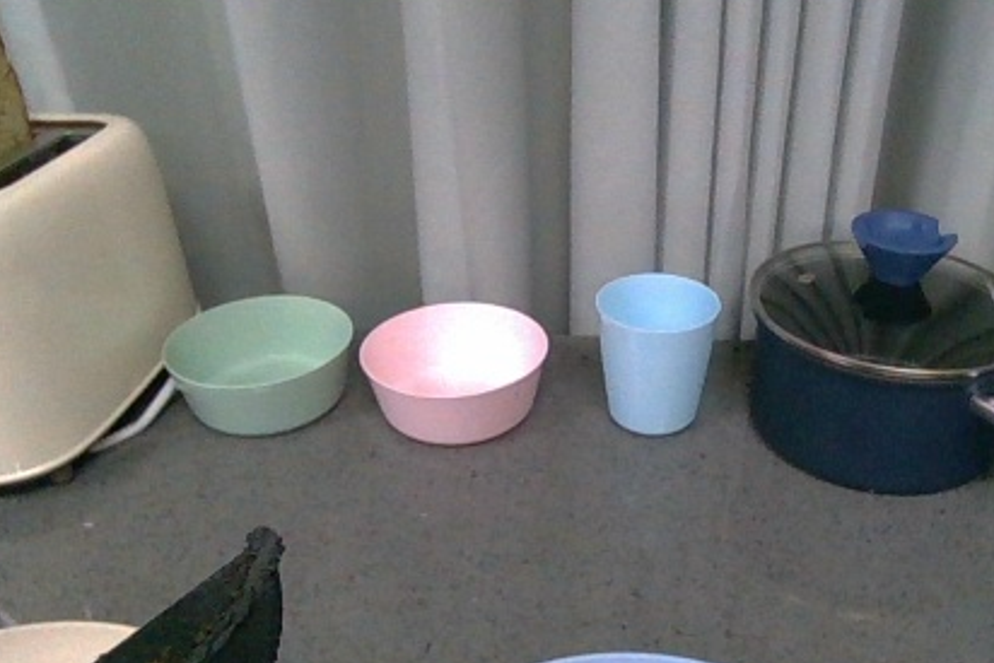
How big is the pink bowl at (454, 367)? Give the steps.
Actual span ≈ 11.2 cm
Opposite edges: (367, 373), (539, 373)
Apparent span = 539 - 367 = 172 px
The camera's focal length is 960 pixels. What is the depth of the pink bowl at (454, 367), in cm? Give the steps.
Depth = focal length · actual span / apparent span = 960 · 11.2 / 172 = 62.5 cm
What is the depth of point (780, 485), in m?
0.56
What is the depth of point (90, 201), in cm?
55.3
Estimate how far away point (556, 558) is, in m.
0.50
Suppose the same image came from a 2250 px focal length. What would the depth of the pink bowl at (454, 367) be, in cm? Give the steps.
Depth = focal length · actual span / apparent span = 2250 · 11.2 / 172 = 146.5 cm
